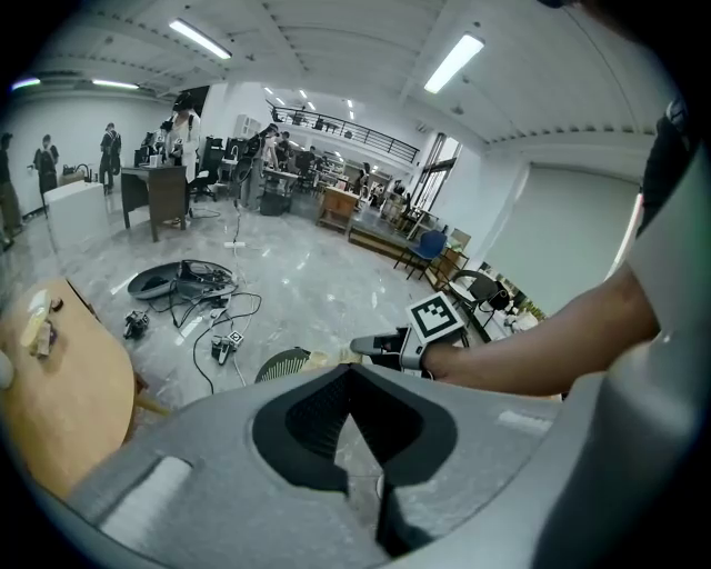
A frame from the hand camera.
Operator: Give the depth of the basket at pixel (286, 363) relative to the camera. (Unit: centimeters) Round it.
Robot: About 66 centimeters.
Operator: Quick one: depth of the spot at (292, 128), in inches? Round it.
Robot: About 140 inches.
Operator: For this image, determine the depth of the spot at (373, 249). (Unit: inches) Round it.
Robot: About 115 inches.
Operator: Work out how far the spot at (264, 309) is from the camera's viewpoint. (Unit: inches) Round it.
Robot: About 44 inches.
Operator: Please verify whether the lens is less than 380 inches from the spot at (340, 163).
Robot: Yep.
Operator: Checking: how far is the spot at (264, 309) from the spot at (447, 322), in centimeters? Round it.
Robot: About 120 centimeters.
